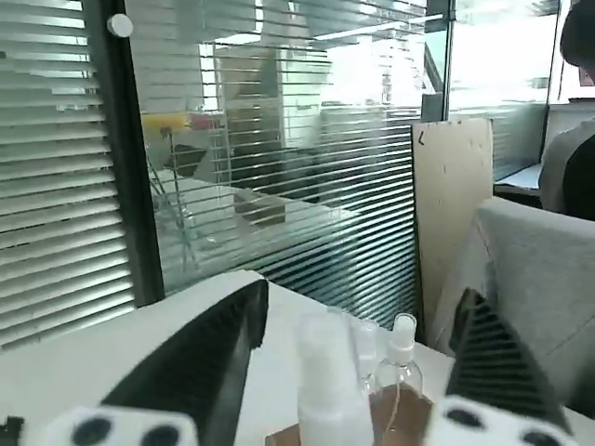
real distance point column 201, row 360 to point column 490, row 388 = 6.0 centimetres
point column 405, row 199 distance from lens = 135.3 centimetres
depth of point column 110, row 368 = 51.3 centimetres
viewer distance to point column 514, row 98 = 173.8 centimetres
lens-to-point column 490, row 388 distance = 8.1 centimetres
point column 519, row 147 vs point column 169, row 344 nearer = Point column 169, row 344
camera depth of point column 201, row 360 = 9.3 centimetres
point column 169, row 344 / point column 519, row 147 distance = 205.9 centimetres
